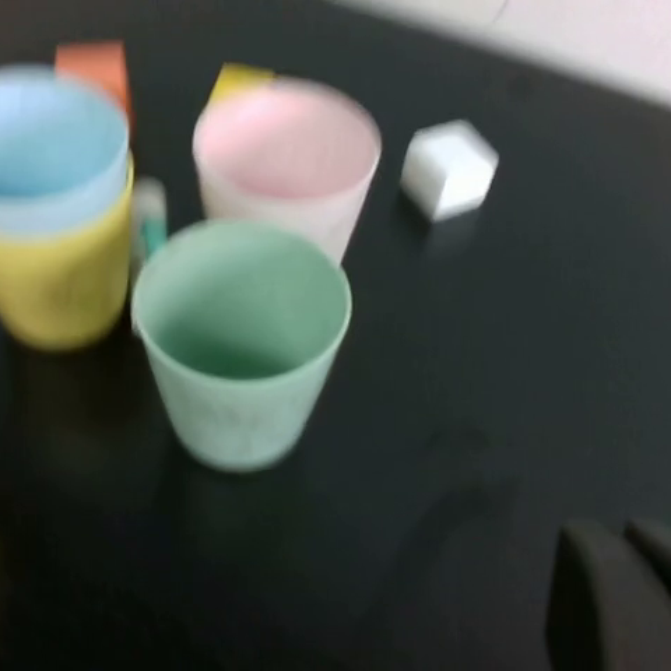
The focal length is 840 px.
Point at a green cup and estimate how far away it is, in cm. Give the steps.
Pixel: (241, 337)
Edge pixels: (183, 444), (276, 228)
Apparent span = √((276 − 183)² + (444 − 228)²) = 235 px
True span ≈ 9.9 cm
Depth = focal length × true span ÷ apparent span = 840 × 9.9 ÷ 235 = 35.4 cm
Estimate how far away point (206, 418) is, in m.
0.325
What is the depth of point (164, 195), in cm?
47.5
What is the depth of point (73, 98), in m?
0.359
